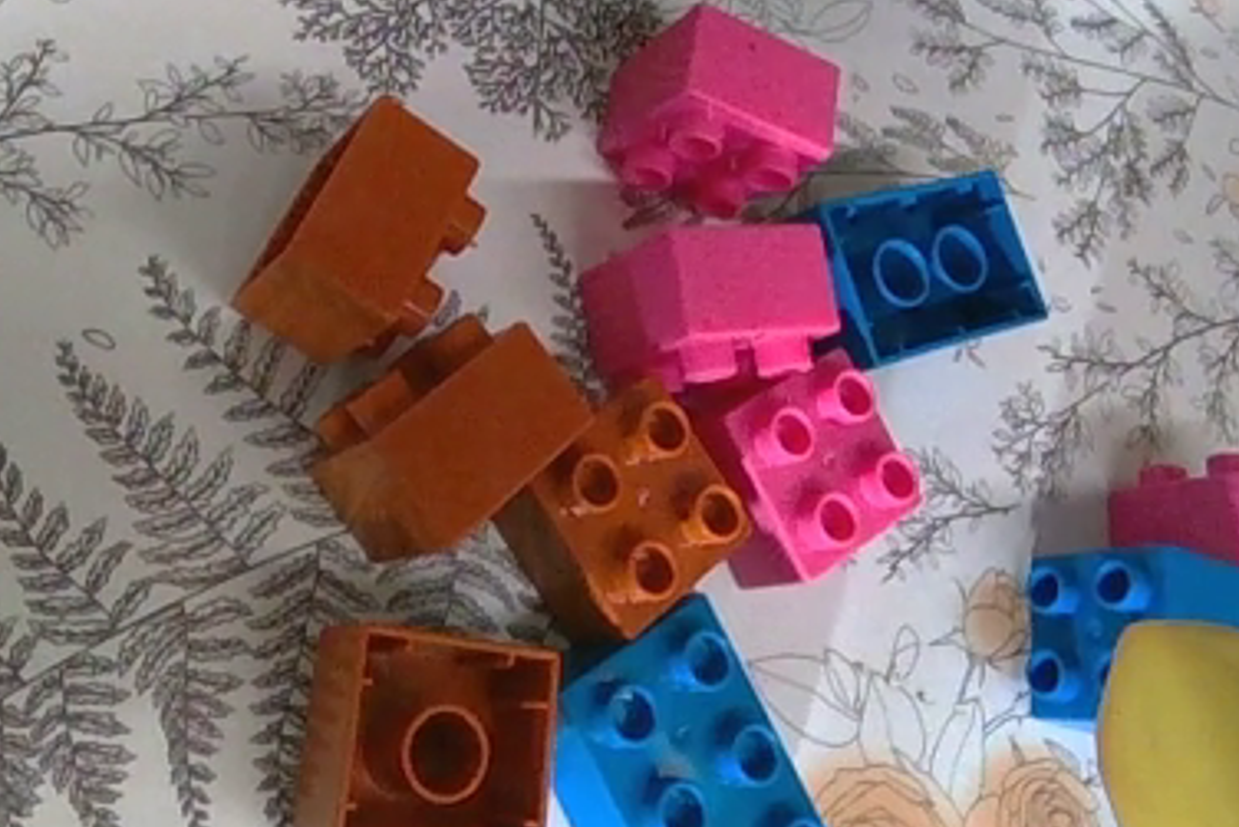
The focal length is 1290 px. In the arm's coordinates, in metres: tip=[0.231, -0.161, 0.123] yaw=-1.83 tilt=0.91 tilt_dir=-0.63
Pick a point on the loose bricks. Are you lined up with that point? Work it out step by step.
Loose bricks: at (631, 515)
Going straight down, the gripper lands at: (149, 721)
Gap right in the image ≈ 0.071 m
Gap up in the image ≈ 0.030 m
Image right, in the arm's axes = (cos(yaw), sin(yaw)) = (cos(-1.83), sin(-1.83)) = (-0.256, -0.967)
Image up, in the arm's axes = (-sin(yaw), cos(yaw)) = (0.967, -0.256)
Move = gap right × image right + gap up × image up = 0.071 × (-0.256, -0.967) + 0.030 × (0.967, -0.256) = (0.011, -0.076) m
New position = tip + move = (0.231, -0.161) + (0.011, -0.076) = (0.242, -0.237) m
Length of the move = √(0.011² + (-0.076)²) = 0.077 m
Lined up (within 0.02 m)? 0.077 ≥ 0.02, so no
